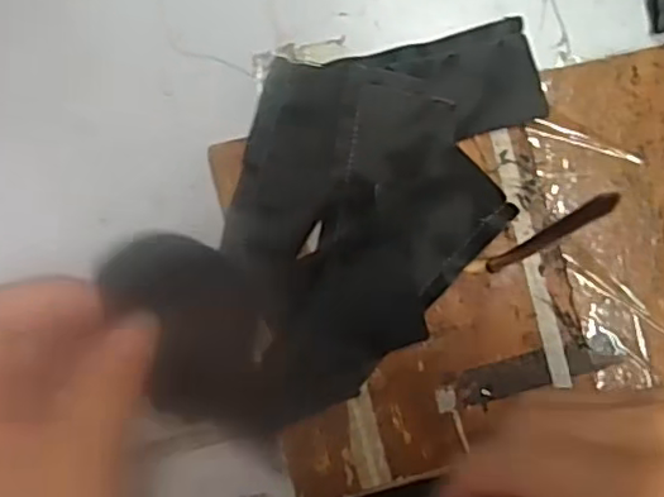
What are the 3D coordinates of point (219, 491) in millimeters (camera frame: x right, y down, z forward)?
(-50, 117, 382)

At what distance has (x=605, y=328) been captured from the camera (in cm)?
35.8

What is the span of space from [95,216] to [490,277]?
0.191m

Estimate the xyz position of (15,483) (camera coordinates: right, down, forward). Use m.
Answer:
(-0.085, 0.066, 0.236)

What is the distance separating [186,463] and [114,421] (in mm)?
138

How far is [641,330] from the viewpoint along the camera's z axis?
0.357 m

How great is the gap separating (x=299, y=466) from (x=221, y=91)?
186 millimetres

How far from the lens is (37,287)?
9.75 inches

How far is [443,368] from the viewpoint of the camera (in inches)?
14.34

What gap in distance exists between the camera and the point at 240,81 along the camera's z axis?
0.392 meters

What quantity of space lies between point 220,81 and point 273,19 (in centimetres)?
4.0

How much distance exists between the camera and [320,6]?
39.0 cm

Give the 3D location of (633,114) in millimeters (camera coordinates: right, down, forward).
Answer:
(154, -69, 364)

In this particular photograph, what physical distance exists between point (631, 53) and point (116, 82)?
0.255 meters

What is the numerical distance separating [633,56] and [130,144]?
0.831ft

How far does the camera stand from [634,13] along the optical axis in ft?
1.229

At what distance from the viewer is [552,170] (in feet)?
1.198

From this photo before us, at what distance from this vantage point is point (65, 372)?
0.245 meters
